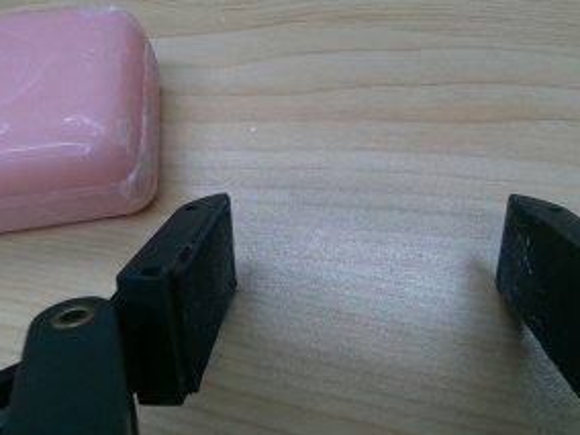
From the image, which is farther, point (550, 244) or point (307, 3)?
point (307, 3)

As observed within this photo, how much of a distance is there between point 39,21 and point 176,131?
0.042 m

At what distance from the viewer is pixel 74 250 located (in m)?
0.117

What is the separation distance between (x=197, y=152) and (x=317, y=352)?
65 millimetres

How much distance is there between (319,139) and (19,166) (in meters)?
0.073

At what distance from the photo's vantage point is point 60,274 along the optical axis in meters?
0.114

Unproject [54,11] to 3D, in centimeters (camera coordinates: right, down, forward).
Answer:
(-6.0, -5.3, 11.8)

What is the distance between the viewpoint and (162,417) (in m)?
0.097

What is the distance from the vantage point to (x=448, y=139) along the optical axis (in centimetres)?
12.5

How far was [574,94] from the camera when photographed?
12.9cm

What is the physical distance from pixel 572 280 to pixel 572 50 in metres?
0.108

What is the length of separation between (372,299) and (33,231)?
0.290 ft

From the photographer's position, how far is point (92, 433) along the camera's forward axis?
1.79 inches

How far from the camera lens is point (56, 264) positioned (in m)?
0.116

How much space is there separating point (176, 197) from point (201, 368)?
0.190 feet

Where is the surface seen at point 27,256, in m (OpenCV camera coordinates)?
(-0.065, 0.010, 0.117)

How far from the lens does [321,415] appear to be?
0.094 meters

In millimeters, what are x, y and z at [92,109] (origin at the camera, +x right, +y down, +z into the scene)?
(-43, -24, 102)

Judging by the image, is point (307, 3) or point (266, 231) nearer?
point (266, 231)

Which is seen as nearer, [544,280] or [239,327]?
[544,280]

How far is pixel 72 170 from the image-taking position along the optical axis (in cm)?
10.0

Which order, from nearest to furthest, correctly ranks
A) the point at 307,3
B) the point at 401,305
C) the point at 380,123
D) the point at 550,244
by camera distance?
the point at 550,244 < the point at 401,305 < the point at 380,123 < the point at 307,3

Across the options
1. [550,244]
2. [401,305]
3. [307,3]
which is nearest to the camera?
[550,244]
